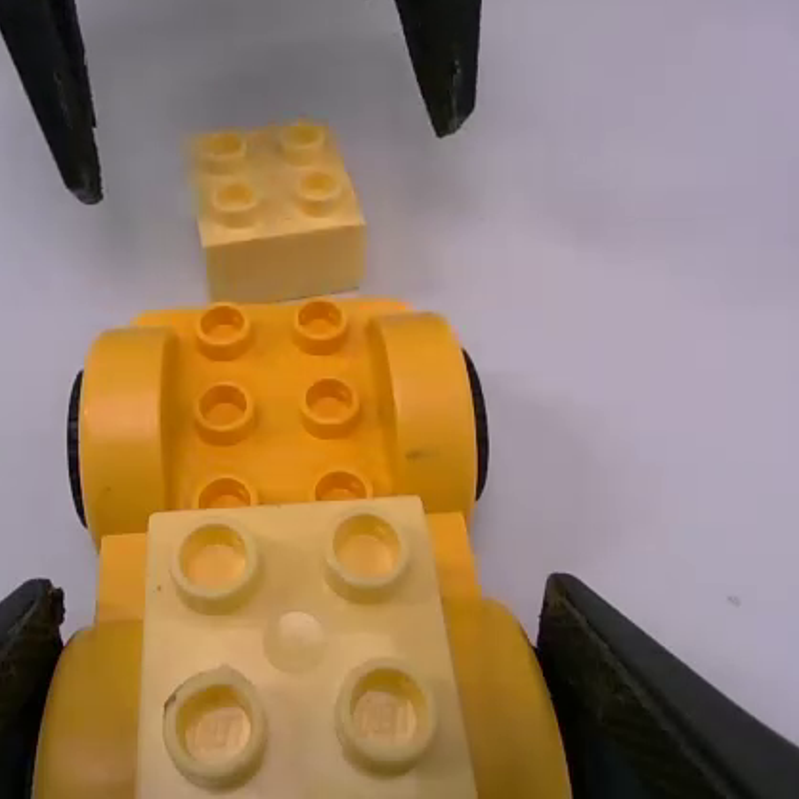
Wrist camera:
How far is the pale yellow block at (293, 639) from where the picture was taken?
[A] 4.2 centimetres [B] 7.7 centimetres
[B]
